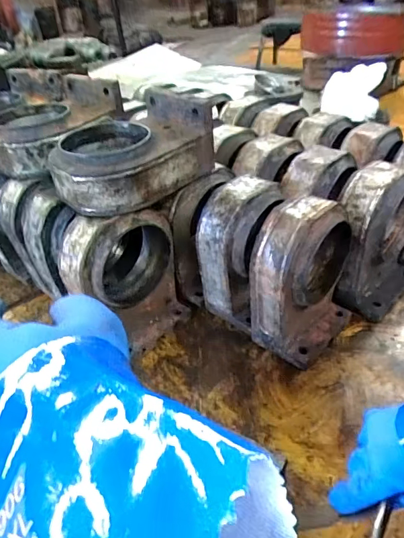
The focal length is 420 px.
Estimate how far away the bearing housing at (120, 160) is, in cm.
84.9
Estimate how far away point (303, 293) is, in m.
0.786
